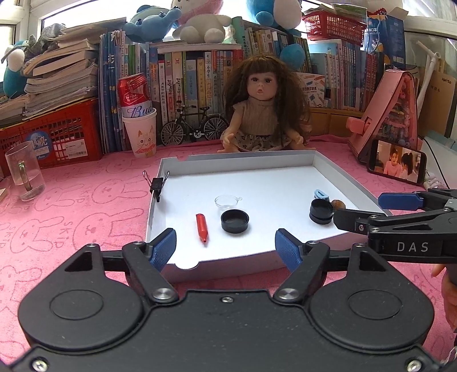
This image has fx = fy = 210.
Prompt: Pulling the binder clip at <156, 185> toward the side edge of the photo it's farthest from: right or left?
Response: Right

Prompt: Trading the positions of the red crayon at <202, 227> and the phone at <392, 160>, which of them, the phone at <392, 160> or the red crayon at <202, 227>, moves to the right?
Response: The red crayon

Prompt: Putting the phone at <392, 160> and the red crayon at <202, 227> in a lunchbox without changing their sideways order in the image, on which side does the red crayon at <202, 227> end up: right or left?
Response: Left

Prompt: Sweeping a sheet leftward across the whole view, which ends up covered last: the black round cap at <234, 220> or the binder clip at <156, 185>?
Response: The binder clip

Prompt: Counting pixel rows from the top of the image, which of the red crayon at <202, 227> or the phone at <392, 160> has the higher row index?
Response: The red crayon

